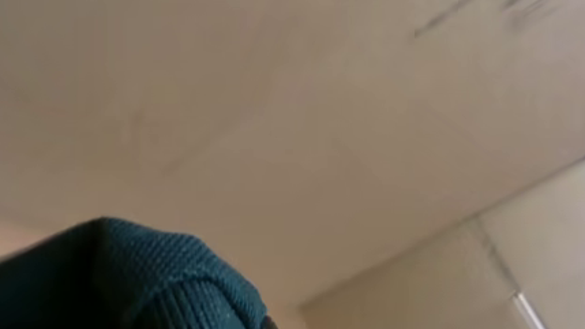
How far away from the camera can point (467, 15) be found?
1.709ft

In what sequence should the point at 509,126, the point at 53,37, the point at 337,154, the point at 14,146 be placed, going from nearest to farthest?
the point at 53,37, the point at 14,146, the point at 337,154, the point at 509,126

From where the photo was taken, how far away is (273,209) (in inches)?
28.74

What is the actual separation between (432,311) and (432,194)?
0.992 ft

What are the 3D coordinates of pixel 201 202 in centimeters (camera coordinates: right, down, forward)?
(-13.7, 5.7, 65.0)

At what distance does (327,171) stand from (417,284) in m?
0.495

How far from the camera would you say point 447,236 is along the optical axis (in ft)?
3.440

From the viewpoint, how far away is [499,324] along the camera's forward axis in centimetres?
94.4

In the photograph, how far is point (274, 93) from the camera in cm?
52.0

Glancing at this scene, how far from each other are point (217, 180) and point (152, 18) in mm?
276

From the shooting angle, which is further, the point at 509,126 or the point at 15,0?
the point at 509,126

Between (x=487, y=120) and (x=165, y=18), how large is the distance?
53.0 centimetres

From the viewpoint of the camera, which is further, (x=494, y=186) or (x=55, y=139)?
(x=494, y=186)

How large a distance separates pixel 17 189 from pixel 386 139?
1.660 feet

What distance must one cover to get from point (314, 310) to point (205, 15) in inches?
35.07

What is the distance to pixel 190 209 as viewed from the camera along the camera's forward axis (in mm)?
655

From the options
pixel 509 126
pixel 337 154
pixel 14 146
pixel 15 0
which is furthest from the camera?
pixel 509 126

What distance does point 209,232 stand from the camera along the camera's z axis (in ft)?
2.390

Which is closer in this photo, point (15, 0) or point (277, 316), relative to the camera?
point (15, 0)

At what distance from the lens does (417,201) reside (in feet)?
2.875

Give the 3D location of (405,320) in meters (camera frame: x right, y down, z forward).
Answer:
(0.253, 0.352, 1.025)

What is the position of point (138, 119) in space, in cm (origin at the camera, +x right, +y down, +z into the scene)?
(-17.3, -5.0, 48.2)

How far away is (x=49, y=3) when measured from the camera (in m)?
0.352
